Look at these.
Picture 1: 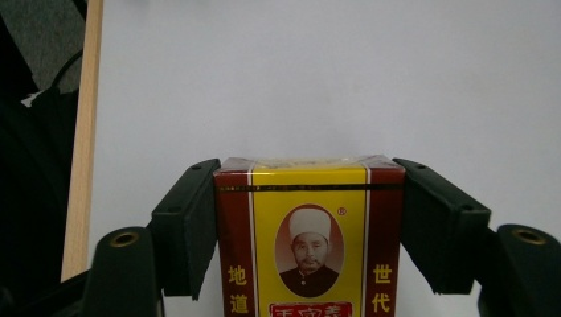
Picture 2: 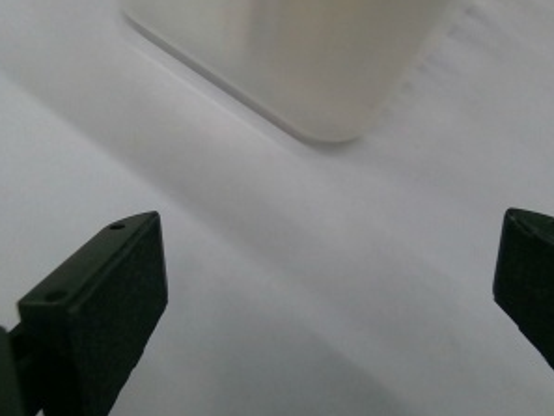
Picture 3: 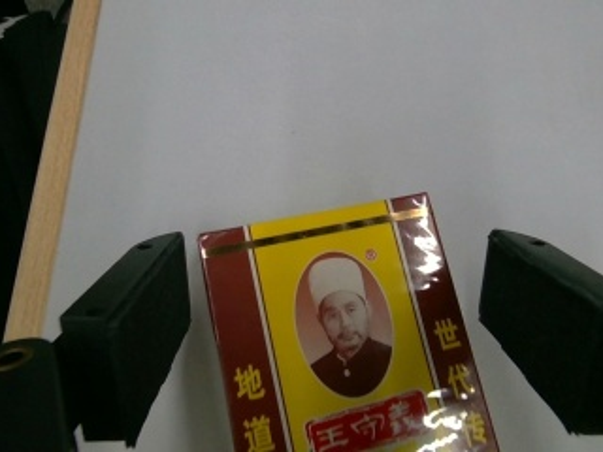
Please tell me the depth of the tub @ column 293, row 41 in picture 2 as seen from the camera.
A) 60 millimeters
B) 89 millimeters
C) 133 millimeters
C) 133 millimeters
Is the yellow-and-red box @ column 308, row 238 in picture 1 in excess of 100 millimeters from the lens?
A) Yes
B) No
B) No
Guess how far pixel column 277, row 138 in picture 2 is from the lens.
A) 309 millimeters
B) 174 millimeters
B) 174 millimeters
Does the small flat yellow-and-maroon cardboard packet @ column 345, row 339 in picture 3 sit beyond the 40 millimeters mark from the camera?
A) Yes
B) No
A) Yes
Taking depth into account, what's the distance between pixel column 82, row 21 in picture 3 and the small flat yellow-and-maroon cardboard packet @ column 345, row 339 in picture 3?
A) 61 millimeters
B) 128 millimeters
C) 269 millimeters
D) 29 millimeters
B) 128 millimeters
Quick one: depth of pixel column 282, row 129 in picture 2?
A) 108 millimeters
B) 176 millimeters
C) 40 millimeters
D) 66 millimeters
B) 176 millimeters
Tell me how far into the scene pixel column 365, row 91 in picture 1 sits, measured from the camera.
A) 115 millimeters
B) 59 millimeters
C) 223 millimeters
C) 223 millimeters
